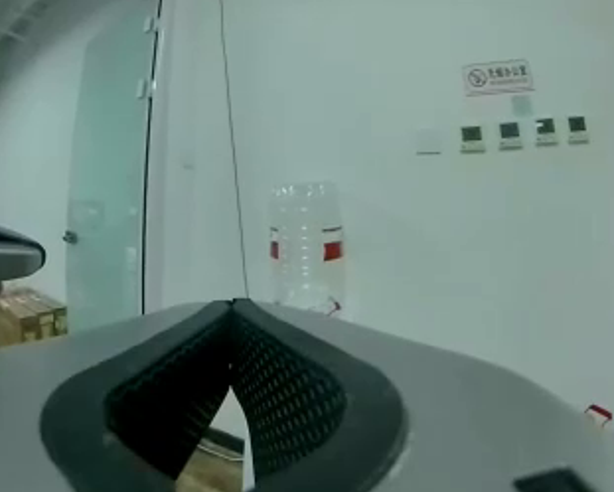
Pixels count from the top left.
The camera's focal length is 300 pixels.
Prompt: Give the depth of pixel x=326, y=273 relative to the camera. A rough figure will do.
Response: About 100 centimeters from the camera.

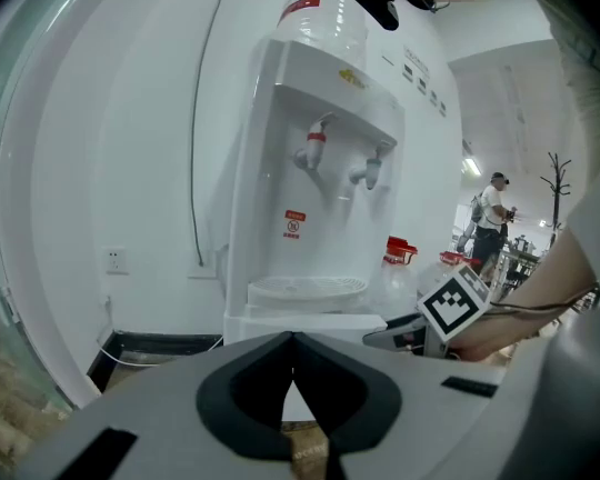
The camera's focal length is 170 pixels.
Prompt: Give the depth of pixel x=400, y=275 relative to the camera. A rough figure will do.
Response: About 50 centimeters from the camera.

